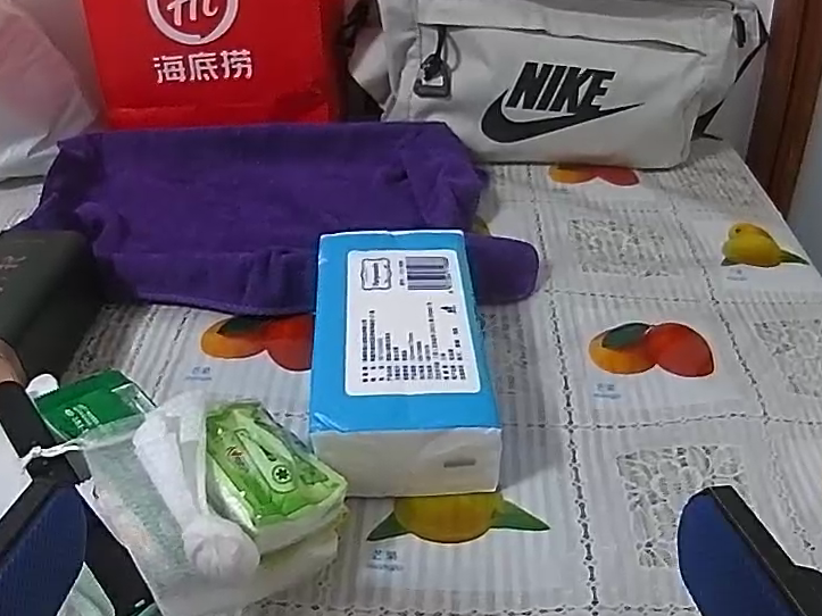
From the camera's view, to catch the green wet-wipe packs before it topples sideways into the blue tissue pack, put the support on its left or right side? right
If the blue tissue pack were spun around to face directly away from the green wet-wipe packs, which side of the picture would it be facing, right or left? right
